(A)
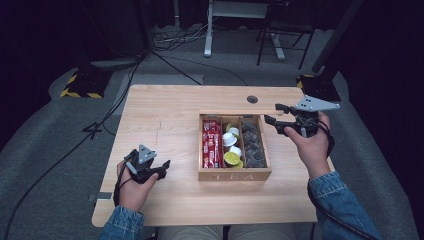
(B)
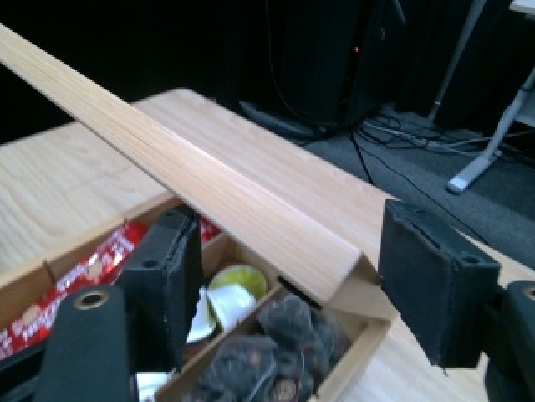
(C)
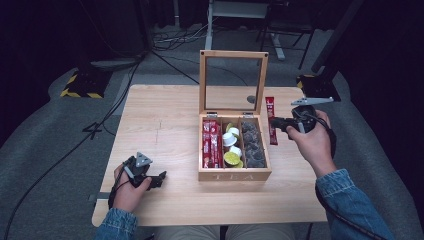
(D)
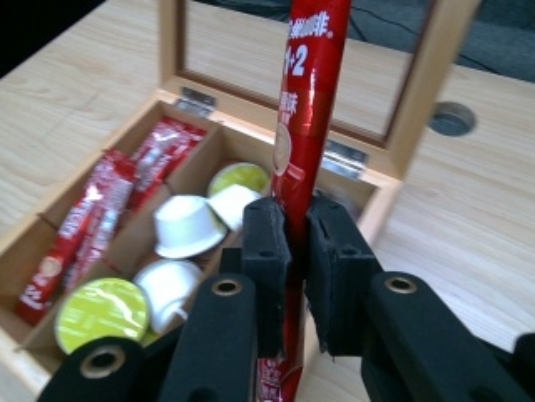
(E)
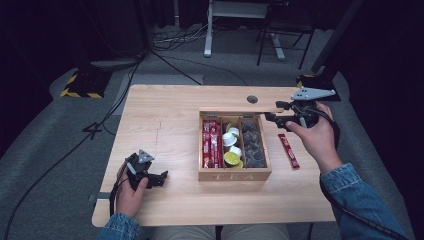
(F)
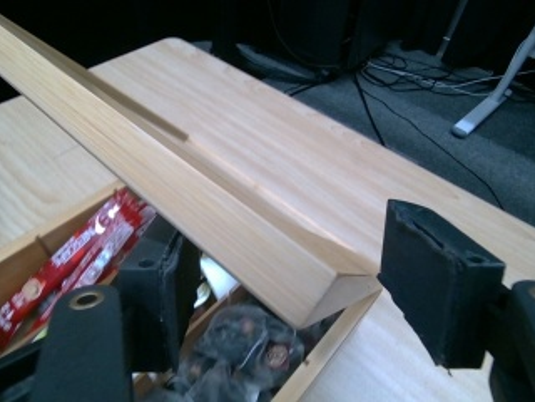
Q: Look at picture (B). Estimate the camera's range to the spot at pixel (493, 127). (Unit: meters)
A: 2.0 m
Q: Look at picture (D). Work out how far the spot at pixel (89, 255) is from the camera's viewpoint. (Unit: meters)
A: 0.3 m
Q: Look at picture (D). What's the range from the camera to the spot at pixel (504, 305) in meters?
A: 0.3 m
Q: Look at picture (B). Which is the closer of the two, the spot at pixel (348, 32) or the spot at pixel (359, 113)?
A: the spot at pixel (348, 32)
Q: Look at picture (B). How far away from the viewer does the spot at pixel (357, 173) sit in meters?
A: 1.7 m
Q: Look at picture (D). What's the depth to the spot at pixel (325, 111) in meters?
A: 0.1 m
